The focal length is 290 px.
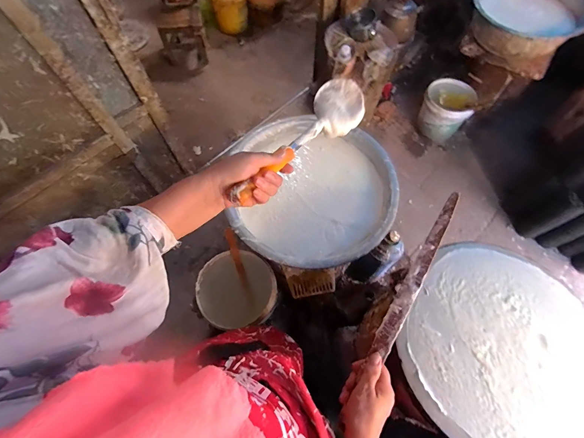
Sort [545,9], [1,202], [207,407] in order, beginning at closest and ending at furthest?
[207,407]
[1,202]
[545,9]

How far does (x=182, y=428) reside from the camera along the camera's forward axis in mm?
193

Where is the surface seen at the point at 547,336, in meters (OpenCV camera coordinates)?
(0.450, 0.207, 0.519)

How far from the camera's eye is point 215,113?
6.379ft

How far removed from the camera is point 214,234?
4.932 ft

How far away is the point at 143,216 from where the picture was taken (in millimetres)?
361

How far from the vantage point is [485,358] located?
51.2cm

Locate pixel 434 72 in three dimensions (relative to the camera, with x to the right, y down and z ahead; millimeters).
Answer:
(964, -994, 1970)

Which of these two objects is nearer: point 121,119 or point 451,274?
point 451,274

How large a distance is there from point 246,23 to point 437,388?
8.190 ft

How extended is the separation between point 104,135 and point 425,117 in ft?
5.204

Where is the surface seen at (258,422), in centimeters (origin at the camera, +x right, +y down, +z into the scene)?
(-3.4, 21.0, 30.9)

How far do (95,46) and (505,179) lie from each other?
200.4cm

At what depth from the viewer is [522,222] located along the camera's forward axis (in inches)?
57.22

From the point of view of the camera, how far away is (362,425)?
0.397 meters

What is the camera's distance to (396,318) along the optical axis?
0.462m

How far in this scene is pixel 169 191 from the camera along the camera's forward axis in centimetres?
38.1

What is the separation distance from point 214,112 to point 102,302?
1831 millimetres

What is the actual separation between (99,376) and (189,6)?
2.497 meters

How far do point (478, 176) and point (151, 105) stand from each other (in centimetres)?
169.4

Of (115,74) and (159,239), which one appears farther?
(115,74)

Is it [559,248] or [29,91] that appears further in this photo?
[559,248]

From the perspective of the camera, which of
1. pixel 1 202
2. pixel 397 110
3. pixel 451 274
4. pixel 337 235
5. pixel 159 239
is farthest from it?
pixel 397 110
